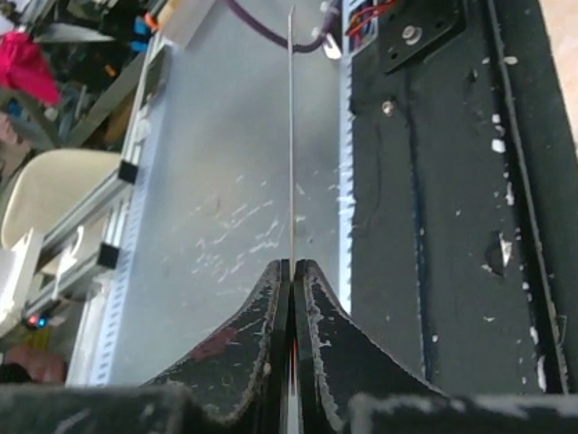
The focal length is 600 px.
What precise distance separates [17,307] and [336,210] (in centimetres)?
59.0

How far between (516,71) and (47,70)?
9.694 feet

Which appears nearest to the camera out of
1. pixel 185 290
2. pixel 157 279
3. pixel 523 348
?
pixel 523 348

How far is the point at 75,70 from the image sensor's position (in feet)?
10.495

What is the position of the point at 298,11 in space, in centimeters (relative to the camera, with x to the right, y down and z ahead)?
(1.0, -20.3, 58.4)

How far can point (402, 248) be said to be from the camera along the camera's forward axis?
1.144 ft

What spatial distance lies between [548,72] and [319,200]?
0.595ft

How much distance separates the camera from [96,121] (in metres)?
3.341

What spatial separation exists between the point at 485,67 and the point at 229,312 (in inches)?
10.54

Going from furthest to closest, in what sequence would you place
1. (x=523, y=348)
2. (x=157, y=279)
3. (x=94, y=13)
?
1. (x=94, y=13)
2. (x=157, y=279)
3. (x=523, y=348)

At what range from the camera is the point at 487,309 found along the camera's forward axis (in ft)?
0.960

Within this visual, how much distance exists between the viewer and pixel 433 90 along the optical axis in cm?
38.3

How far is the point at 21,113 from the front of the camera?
3440 millimetres

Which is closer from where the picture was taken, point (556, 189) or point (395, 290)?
point (556, 189)

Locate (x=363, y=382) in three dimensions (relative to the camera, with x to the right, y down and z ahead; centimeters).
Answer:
(1.0, 2.1, 7.7)

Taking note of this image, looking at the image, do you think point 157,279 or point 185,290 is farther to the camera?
point 157,279

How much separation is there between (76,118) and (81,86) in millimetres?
204

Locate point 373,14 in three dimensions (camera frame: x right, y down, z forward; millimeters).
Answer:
(67, -161, 466)

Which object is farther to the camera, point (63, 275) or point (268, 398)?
point (63, 275)

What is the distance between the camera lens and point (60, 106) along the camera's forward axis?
3498 mm

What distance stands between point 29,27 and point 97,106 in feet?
1.972

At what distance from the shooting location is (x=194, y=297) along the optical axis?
539mm

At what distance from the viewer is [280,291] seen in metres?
0.117
